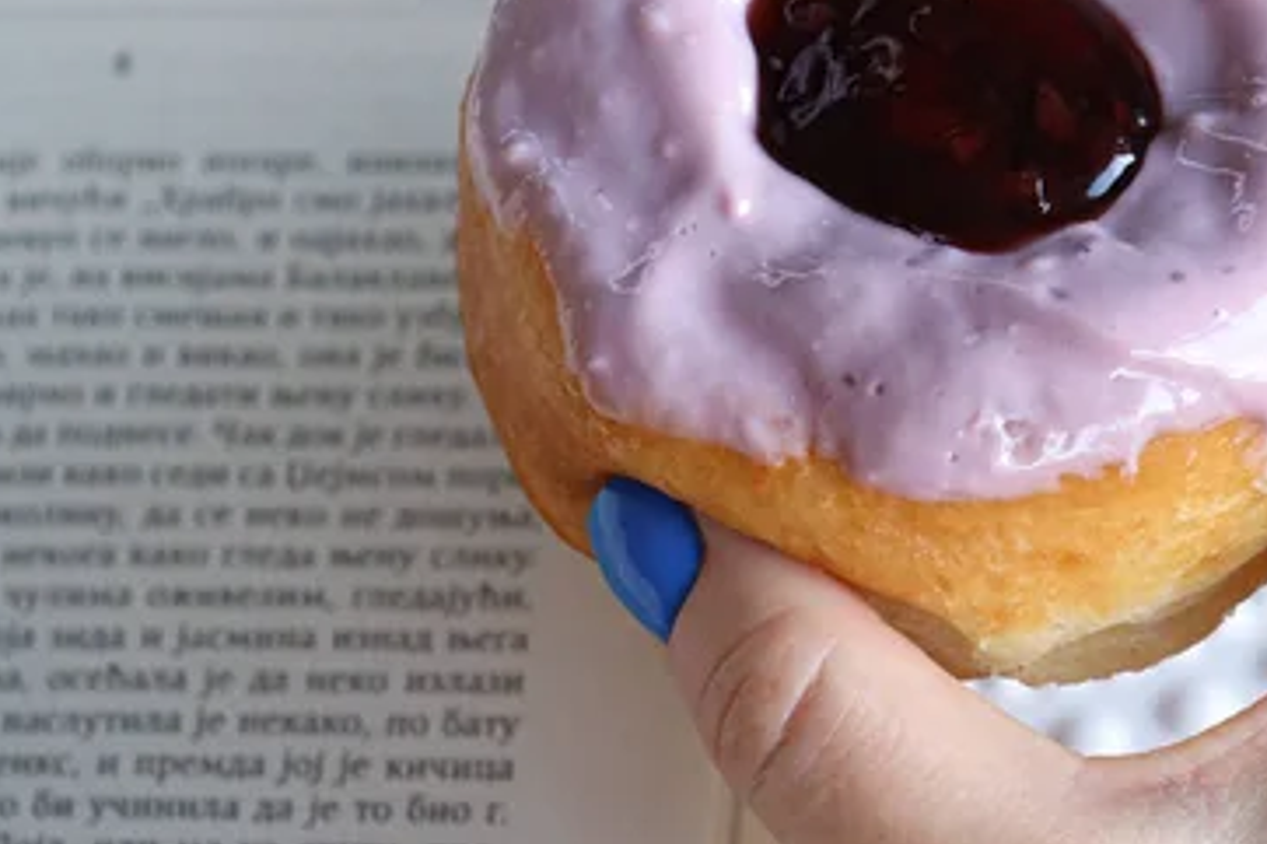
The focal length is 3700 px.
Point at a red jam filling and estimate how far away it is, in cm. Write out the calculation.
Location: (950, 89)
Edges: (750, 29), (1146, 145)
Apparent size = sqrt((1146 - 750)**2 + (145 - 29)**2) = 413 px
Actual size ~ 3.7 cm
Distance from the camera = focal length * actual size / apparent size = 3700 * 3.7 / 413 = 33.1 cm
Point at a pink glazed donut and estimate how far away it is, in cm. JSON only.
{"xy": [950, 204], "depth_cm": 32.4}
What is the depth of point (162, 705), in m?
0.380
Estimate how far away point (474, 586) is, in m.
0.386
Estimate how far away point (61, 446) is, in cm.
39.5
